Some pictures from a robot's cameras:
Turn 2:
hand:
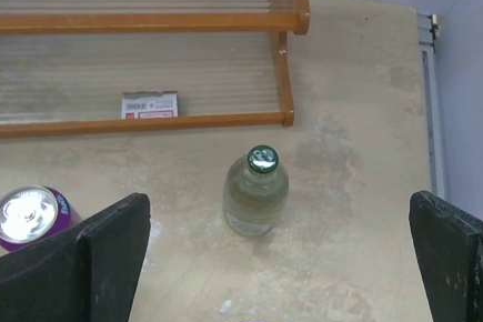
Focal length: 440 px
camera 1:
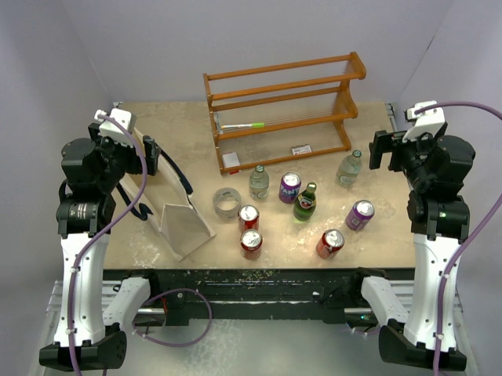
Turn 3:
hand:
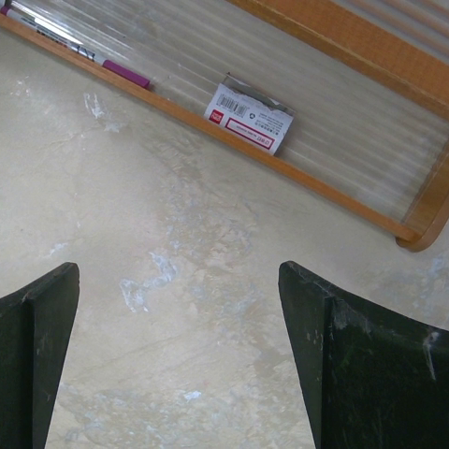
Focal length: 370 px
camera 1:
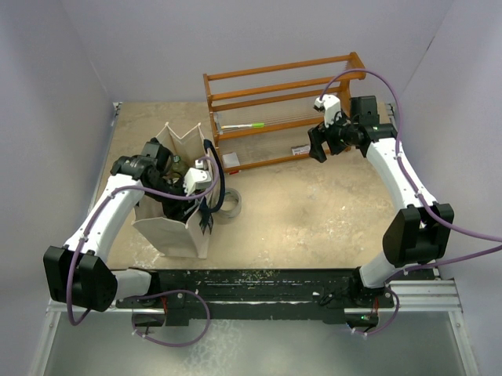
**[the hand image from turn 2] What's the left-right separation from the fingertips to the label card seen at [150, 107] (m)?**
0.166 to the left

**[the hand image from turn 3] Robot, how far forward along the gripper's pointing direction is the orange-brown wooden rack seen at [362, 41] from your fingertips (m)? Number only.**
0.094

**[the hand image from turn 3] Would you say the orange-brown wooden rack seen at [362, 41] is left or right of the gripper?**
right

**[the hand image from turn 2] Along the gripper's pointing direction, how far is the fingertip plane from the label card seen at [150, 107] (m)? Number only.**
0.310

